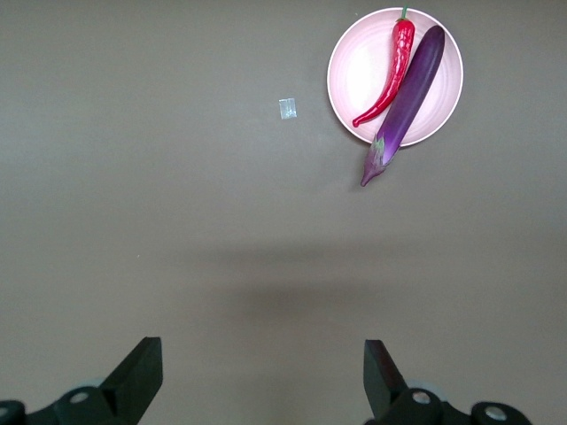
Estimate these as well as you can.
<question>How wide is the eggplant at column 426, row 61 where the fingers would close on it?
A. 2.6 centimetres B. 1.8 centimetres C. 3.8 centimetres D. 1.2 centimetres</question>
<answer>C. 3.8 centimetres</answer>
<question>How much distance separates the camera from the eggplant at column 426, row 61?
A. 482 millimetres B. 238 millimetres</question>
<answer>A. 482 millimetres</answer>
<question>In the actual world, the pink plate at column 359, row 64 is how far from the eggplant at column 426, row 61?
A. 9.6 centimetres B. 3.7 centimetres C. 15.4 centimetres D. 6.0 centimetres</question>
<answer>A. 9.6 centimetres</answer>
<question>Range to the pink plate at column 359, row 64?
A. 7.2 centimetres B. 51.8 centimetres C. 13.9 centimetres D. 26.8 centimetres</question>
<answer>B. 51.8 centimetres</answer>
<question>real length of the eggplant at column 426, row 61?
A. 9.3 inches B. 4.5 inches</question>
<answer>A. 9.3 inches</answer>
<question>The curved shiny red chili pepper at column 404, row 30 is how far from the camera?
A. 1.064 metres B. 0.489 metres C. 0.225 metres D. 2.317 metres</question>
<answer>B. 0.489 metres</answer>
